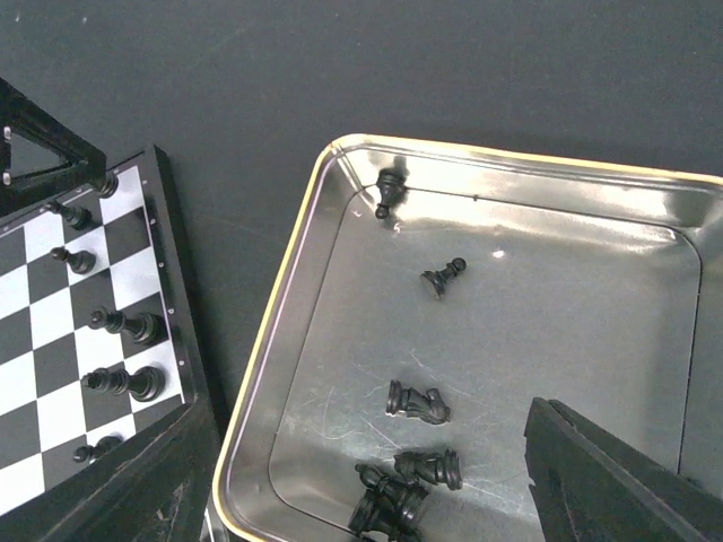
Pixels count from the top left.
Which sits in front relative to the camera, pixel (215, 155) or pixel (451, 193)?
pixel (451, 193)
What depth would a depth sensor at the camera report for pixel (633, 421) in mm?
196
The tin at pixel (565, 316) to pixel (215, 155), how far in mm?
242
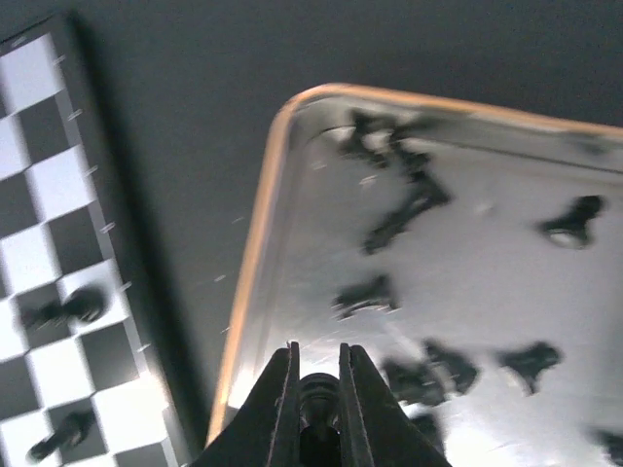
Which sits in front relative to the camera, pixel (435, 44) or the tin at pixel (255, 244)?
tin at pixel (255, 244)
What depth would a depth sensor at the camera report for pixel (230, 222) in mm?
201
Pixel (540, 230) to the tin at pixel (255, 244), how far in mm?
129
